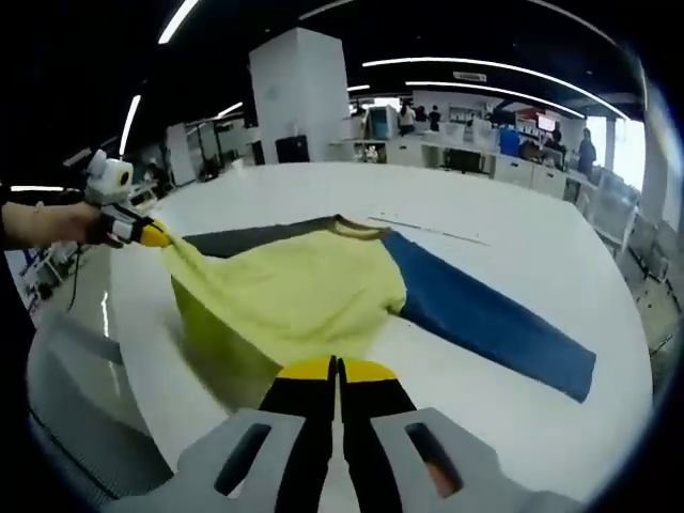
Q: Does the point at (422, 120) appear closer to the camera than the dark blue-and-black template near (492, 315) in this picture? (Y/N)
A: N
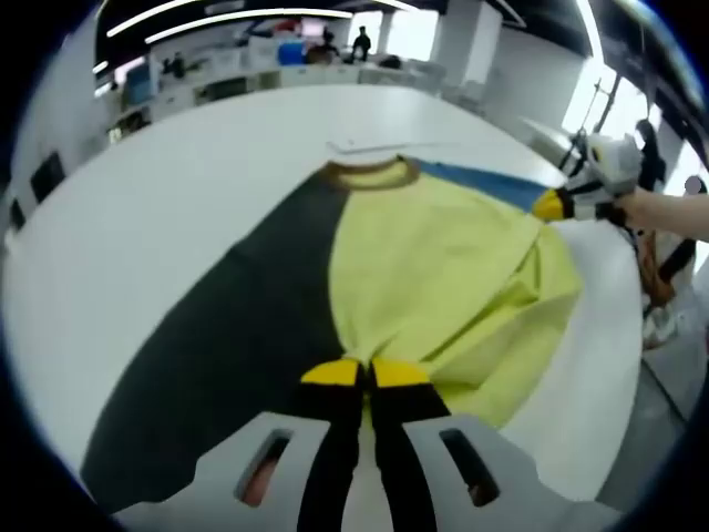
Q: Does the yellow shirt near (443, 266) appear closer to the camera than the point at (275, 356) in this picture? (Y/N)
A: N
